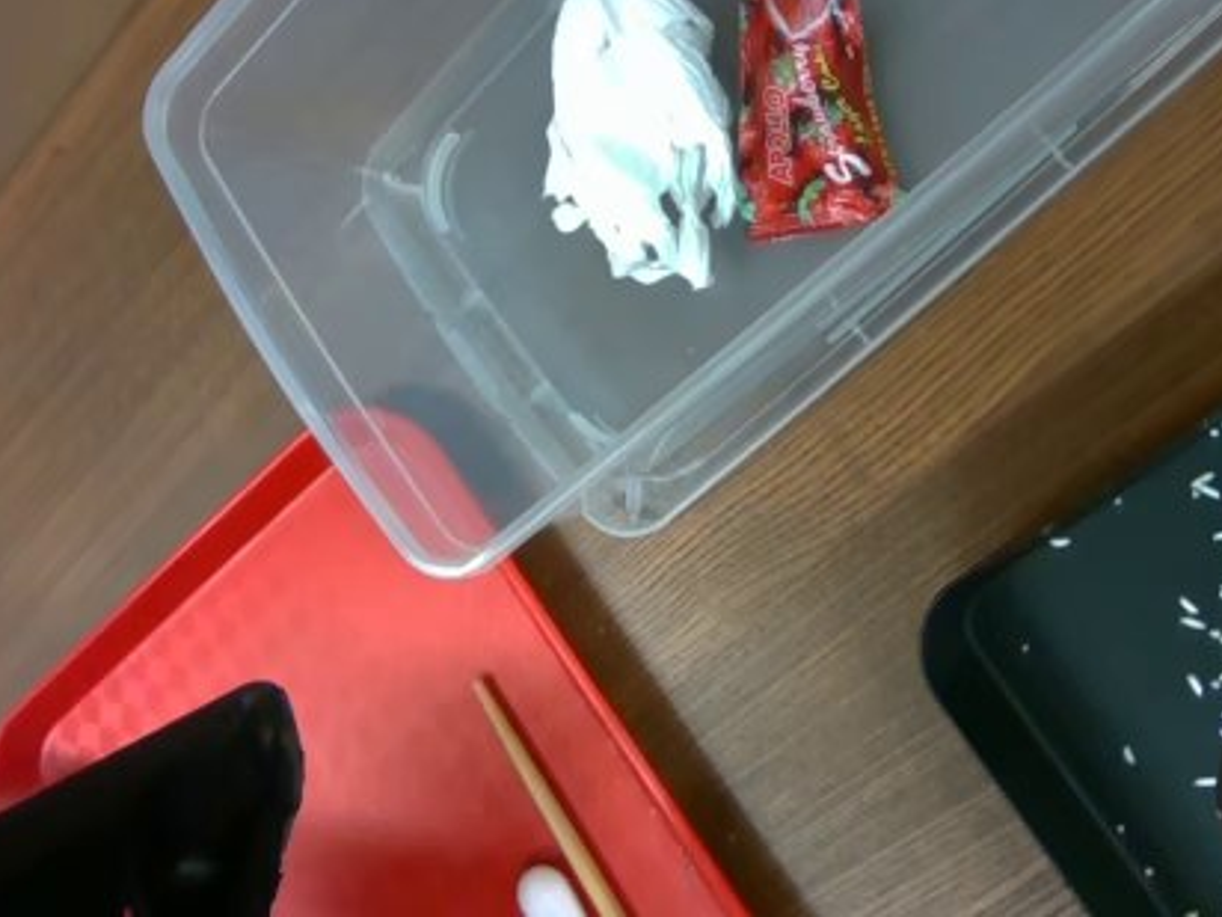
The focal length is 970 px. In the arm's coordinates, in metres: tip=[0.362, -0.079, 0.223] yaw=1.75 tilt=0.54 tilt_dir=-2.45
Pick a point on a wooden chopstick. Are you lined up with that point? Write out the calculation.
Wooden chopstick: at (573, 844)
Going straight down, the gripper lands at: (959, 508)
Offset right in the picture ≈ -0.138 m
Offset up in the picture ≈ -0.128 m
Picture right, in the arm's axes = (cos(yaw), sin(yaw)) = (cos(1.75), sin(1.75)) = (-0.178, 0.984)
Picture up, in the arm's axes = (-sin(yaw), cos(yaw)) = (-0.984, -0.178)
Move = offset right × picture right + offset up × picture up = -0.138 × (-0.178, 0.984) + (-0.128) × (-0.984, -0.178) = (0.151, -0.113) m
Goal = tip + move = (0.362, -0.079) + (0.151, -0.113) = (0.513, -0.192) m
Length of the move = √(0.151² + (-0.113)²) = 0.189 m
Lined up (within 0.02 m)? 0.189 ≥ 0.02, so no
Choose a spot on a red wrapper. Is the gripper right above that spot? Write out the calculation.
Red wrapper: at (817, 164)
Going straight down, the gripper lands at: (959, 508)
Offset right in the picture ≈ -0.044 m
Offset up in the picture ≈ 0.111 m
Picture right, in the arm's axes = (cos(yaw), sin(yaw)) = (cos(1.75), sin(1.75)) = (-0.178, 0.984)
Picture up, in the arm's axes = (-sin(yaw), cos(yaw)) = (-0.984, -0.178)
Move = offset right × picture right + offset up × picture up = -0.044 × (-0.178, 0.984) + 0.111 × (-0.984, -0.178) = (-0.101, -0.063) m
Goal = tip + move = (0.362, -0.079) + (-0.101, -0.063) = (0.261, -0.142) m
Length of the move = √((-0.101)² + (-0.063)²) = 0.119 m
Lined up (within 0.02 m)? 0.119 ≥ 0.02, so no
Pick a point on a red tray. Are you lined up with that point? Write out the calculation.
Red tray: at (289, 603)
Going straight down, the gripper lands at: (959, 508)
Offset right in the picture ≈ -0.270 m
Offset up in the picture ≈ -0.050 m
Picture right, in the arm's axes = (cos(yaw), sin(yaw)) = (cos(1.75), sin(1.75)) = (-0.178, 0.984)
Picture up, in the arm's axes = (-sin(yaw), cos(yaw)) = (-0.984, -0.178)
Move = offset right × picture right + offset up × picture up = -0.270 × (-0.178, 0.984) + (-0.050) × (-0.984, -0.178) = (0.097, -0.257) m
Goal = tip + move = (0.362, -0.079) + (0.097, -0.257) = (0.459, -0.336) m
Length of the move = √(0.097² + (-0.257)²) = 0.275 m
Lined up (within 0.02 m)? 0.275 ≥ 0.02, so no
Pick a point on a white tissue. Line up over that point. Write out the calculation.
White tissue: at (639, 117)
Going straight down, the gripper lands at: (959, 508)
Offset right in the picture ≈ -0.102 m
Offset up in the picture ≈ 0.128 m
Picture right, in the arm's axes = (cos(yaw), sin(yaw)) = (cos(1.75), sin(1.75)) = (-0.178, 0.984)
Picture up, in the arm's axes = (-sin(yaw), cos(yaw)) = (-0.984, -0.178)
Move = offset right × picture right + offset up × picture up = -0.102 × (-0.178, 0.984) + 0.128 × (-0.984, -0.178) = (-0.108, -0.123) m
Goal = tip + move = (0.362, -0.079) + (-0.108, -0.123) = (0.254, -0.202) m
Length of the move = √((-0.108)² + (-0.123)²) = 0.164 m
Lined up before the move (within 0.02 m)? 0.164 ≥ 0.02, so no
